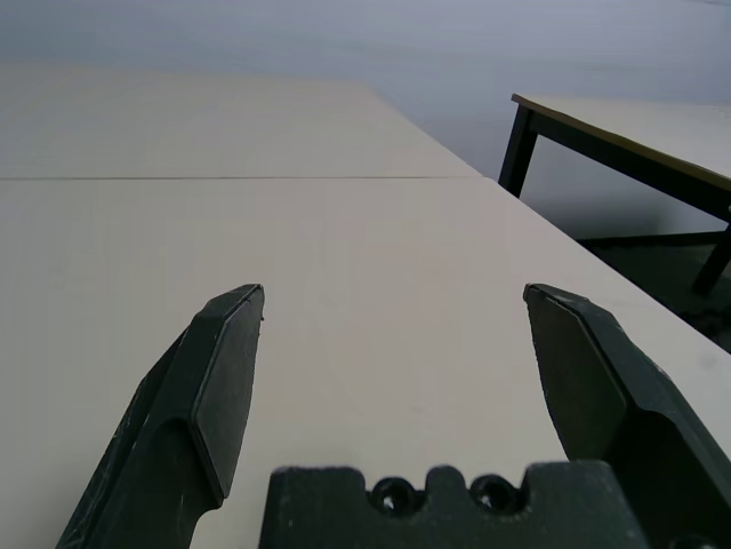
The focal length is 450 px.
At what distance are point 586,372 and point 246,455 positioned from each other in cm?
14.0

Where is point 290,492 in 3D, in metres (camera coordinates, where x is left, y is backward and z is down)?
(0.009, -0.059, 0.029)

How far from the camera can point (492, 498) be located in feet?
0.198

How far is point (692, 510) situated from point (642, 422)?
1.4 cm

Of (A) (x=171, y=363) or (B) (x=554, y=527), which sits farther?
(A) (x=171, y=363)

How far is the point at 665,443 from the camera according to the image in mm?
73

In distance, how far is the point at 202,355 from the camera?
87 mm

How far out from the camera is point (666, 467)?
72 millimetres

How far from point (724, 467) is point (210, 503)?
0.284 ft

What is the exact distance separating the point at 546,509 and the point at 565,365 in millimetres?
51

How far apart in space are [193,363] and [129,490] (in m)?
0.025

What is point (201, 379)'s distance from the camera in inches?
3.19

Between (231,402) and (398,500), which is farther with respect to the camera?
(231,402)

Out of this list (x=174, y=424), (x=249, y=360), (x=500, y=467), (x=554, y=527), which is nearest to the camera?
(x=554, y=527)

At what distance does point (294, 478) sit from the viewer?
60 mm

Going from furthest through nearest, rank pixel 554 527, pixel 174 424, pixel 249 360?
pixel 249 360
pixel 174 424
pixel 554 527

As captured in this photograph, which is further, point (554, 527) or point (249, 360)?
point (249, 360)

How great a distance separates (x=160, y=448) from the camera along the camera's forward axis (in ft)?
0.237

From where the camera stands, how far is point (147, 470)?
68 mm

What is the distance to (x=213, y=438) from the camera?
83 mm

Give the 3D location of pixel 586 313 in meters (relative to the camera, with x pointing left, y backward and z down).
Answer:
(-0.050, -0.098, 0.009)

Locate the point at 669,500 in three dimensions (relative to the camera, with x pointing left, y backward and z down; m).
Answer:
(-0.050, -0.071, 0.036)
